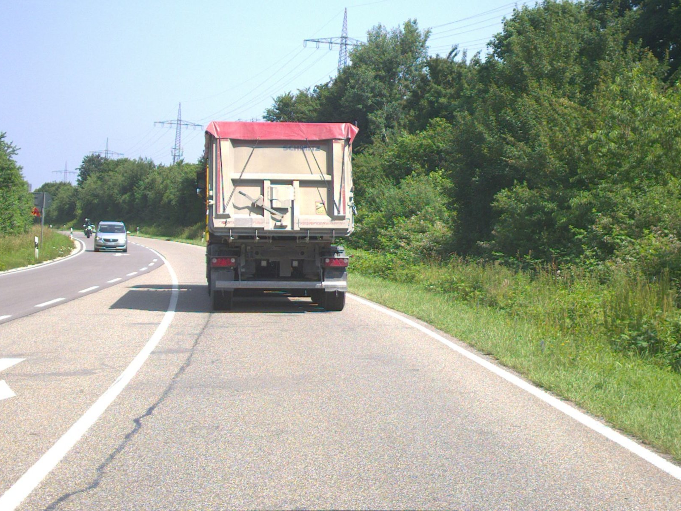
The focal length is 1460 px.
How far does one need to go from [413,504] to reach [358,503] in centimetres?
31

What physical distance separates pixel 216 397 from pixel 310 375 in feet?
6.97

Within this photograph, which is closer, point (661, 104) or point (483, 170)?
point (661, 104)

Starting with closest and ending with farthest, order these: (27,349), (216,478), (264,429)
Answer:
(216,478) → (264,429) → (27,349)

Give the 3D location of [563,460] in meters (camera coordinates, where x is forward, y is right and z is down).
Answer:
(9.83, 1.50, 1.37)

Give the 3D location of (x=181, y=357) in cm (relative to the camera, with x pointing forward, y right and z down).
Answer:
(1694, -185, 117)

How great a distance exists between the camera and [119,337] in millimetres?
19391

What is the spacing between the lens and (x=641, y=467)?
959cm

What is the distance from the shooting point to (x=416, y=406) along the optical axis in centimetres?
1275

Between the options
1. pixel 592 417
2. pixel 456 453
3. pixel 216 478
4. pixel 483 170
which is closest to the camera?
pixel 216 478

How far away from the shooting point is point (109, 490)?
27.7 feet

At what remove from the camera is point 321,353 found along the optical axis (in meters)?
17.8

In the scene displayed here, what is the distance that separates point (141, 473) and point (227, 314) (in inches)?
606

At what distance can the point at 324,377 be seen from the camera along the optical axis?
15.0 meters

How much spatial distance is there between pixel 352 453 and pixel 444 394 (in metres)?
3.61

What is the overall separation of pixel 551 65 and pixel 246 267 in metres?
20.1

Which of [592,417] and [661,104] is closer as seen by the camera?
[592,417]

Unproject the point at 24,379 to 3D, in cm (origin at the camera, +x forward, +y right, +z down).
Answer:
(1430, -310, 120)

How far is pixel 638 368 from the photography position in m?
15.7

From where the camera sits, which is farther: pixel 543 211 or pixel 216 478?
pixel 543 211

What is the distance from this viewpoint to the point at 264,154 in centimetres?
2517

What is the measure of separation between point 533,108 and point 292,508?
3473cm

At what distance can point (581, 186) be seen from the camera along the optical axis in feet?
123
